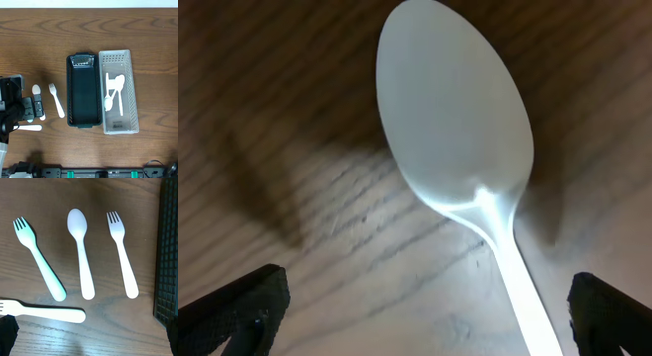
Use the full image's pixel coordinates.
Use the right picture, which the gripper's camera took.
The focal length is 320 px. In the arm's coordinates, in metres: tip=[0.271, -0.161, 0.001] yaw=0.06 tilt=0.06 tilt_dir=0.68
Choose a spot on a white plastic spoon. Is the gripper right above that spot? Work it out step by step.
White plastic spoon: pixel (452, 128)
Where the gripper would land: (423, 263)
Error right in the image ≈ 0.008 m
Error up in the image ≈ 0.048 m
Image right, in the arm's axes = (cos(yaw), sin(yaw)) = (cos(0.06), sin(0.06)) = (0.998, 0.060)
Image up, in the arm's axes = (-sin(yaw), cos(yaw)) = (-0.060, 0.998)
Move = error right × image right + error up × image up = 0.008 × (0.998, 0.060) + 0.048 × (-0.060, 0.998) = (0.005, 0.048) m
New position = tip + move = (0.271, -0.161) + (0.005, 0.048) = (0.276, -0.113) m
Length of the move = √(0.005² + 0.048²) = 0.048 m
Lined up (within 0.02 m)? 0.048 ≥ 0.02, so no
